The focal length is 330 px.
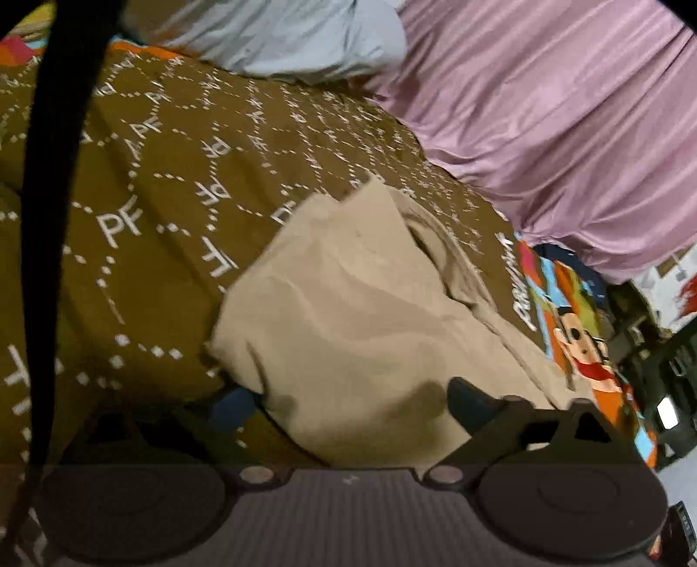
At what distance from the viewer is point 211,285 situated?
0.547ft

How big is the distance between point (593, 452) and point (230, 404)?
0.121 m

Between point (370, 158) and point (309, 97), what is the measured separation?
0.763 feet

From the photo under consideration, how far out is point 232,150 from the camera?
280 mm

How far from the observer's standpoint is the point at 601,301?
1.127 meters

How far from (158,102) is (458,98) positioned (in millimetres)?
1063

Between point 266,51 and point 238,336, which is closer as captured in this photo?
point 238,336

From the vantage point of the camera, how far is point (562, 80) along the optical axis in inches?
30.53

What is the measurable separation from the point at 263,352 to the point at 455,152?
985mm

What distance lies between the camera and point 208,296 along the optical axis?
0.529ft

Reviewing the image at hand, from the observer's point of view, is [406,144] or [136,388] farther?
[406,144]

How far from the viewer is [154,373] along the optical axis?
0.411 feet

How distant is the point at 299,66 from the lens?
1.681 feet

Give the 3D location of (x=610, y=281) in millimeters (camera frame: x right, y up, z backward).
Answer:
(1298, 114, -1249)

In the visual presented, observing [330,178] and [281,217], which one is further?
[330,178]

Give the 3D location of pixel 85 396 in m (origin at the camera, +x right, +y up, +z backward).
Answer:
(-0.112, -0.039, -0.097)

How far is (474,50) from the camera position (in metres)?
0.857

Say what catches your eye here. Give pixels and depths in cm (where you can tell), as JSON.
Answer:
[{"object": "black strap", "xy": [57, 174]}, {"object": "pink curtain", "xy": [566, 130], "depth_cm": 93.1}, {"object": "brown patterned bedspread", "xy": [152, 196], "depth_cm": 17.5}, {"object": "beige garment", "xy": [348, 314]}, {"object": "light blue pillow", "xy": [283, 39], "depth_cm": 45.6}]
